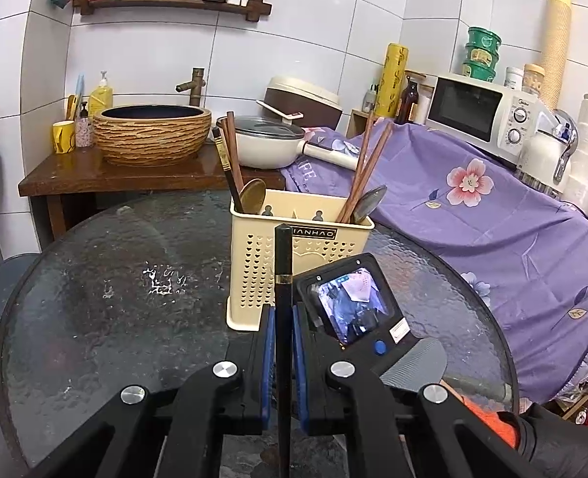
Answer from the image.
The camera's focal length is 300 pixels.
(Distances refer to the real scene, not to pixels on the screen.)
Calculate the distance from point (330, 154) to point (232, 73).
58.4 cm
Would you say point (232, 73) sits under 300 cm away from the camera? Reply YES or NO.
YES
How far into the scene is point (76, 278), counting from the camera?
35.1 cm
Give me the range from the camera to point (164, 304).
35.9 cm
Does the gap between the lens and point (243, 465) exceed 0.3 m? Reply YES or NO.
NO
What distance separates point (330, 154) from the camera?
86.7 cm
